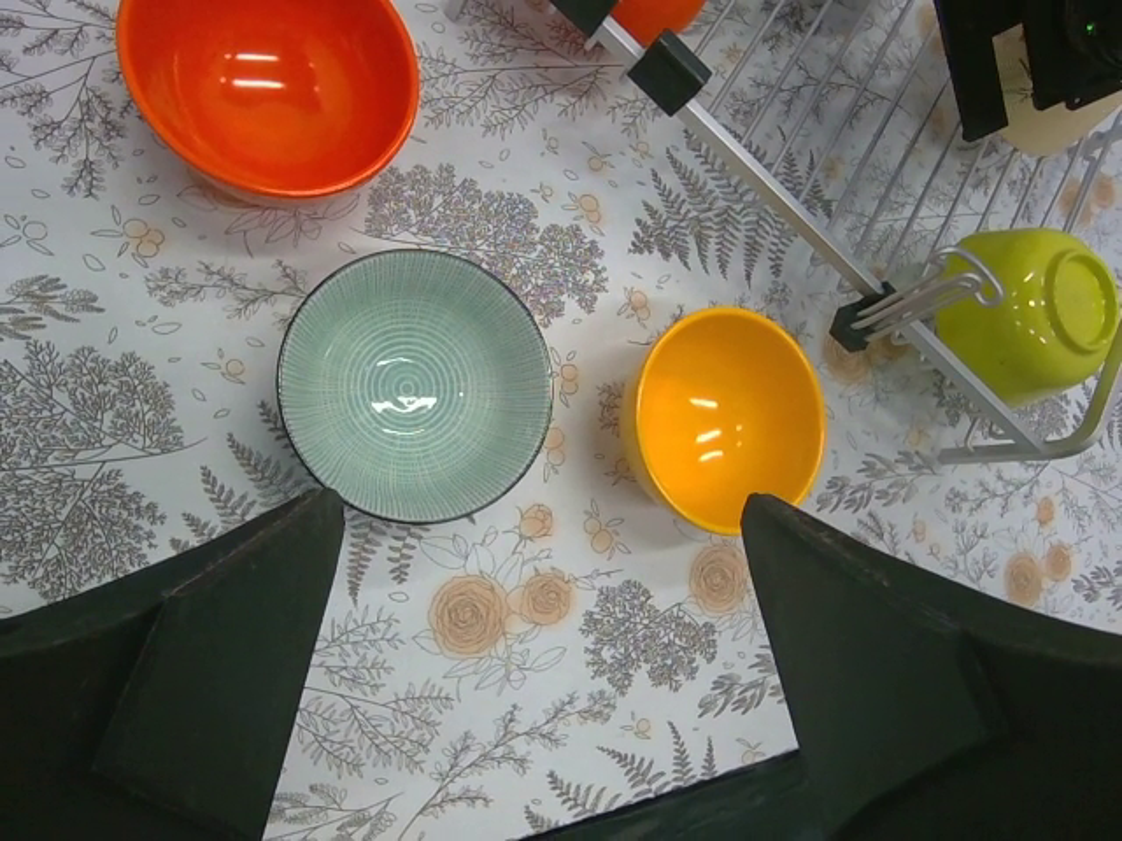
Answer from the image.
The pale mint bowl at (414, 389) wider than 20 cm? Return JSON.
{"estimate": false}

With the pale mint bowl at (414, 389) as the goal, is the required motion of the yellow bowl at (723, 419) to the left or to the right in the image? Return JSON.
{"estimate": "left"}

